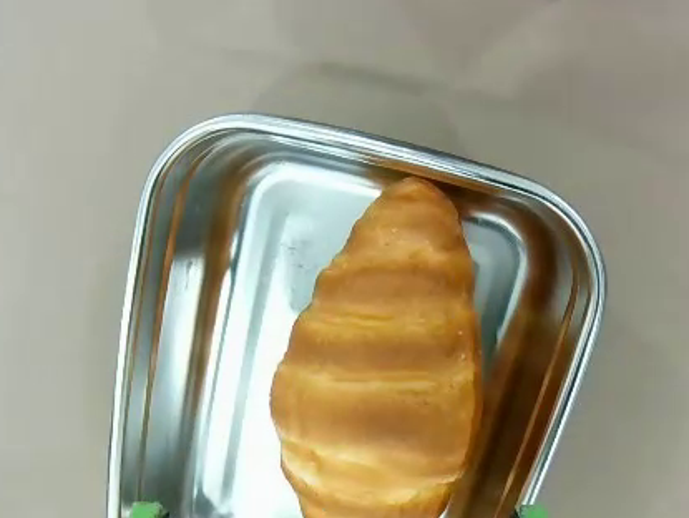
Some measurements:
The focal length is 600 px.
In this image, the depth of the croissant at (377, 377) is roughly 6.8 in.
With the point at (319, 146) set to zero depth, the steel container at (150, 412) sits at 1.5 in.
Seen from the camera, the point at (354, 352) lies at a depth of 6.9 in.
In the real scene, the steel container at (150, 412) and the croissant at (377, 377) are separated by 3.1 in, point to point.
